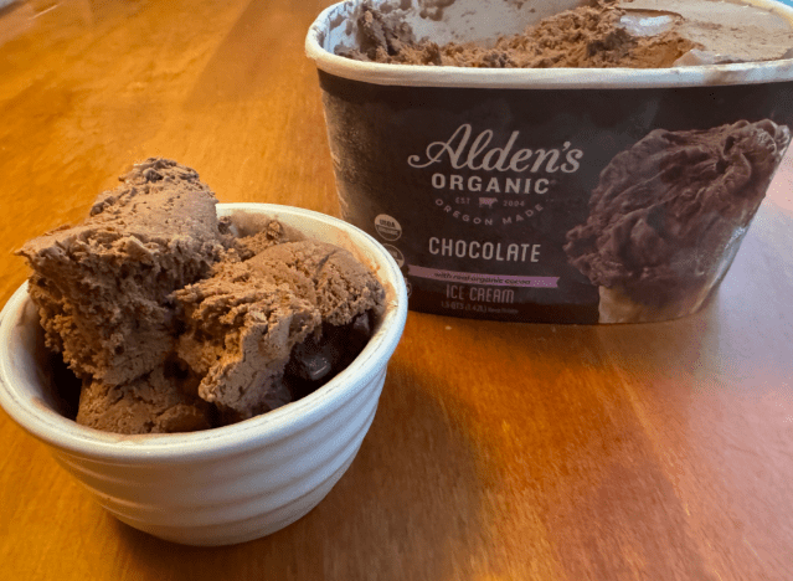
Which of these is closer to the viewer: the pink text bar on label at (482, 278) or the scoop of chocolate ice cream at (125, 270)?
the scoop of chocolate ice cream
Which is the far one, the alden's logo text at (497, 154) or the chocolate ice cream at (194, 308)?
the alden's logo text
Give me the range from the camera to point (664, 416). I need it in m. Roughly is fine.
about 0.25 meters
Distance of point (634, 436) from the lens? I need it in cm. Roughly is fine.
about 24 centimeters
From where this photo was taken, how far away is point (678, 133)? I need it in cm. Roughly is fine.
about 25 centimeters
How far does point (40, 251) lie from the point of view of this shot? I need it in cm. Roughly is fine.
about 18 centimeters
